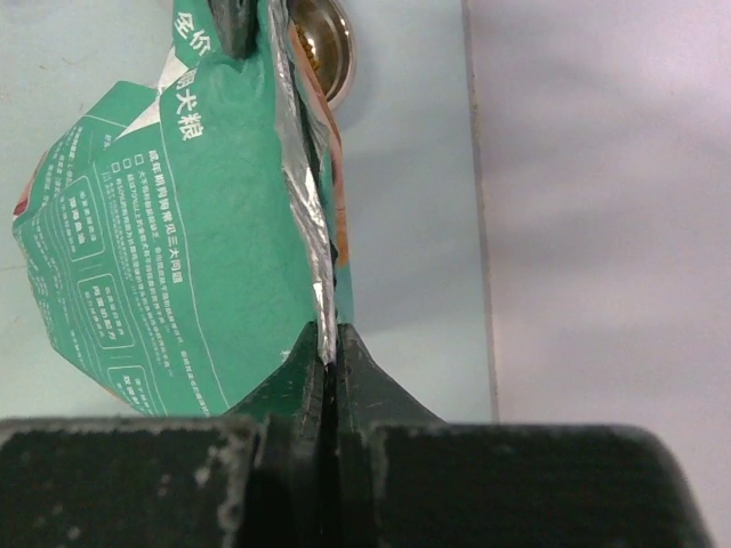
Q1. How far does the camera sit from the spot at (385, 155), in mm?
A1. about 573 mm

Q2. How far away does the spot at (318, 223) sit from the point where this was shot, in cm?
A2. about 11.6 cm

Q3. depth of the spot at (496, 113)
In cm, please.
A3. about 65.1 cm

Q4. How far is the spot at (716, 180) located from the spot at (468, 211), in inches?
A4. about 10.4 in

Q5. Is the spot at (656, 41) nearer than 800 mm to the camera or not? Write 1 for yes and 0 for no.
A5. 1

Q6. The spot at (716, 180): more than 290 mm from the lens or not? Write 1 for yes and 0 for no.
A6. 1

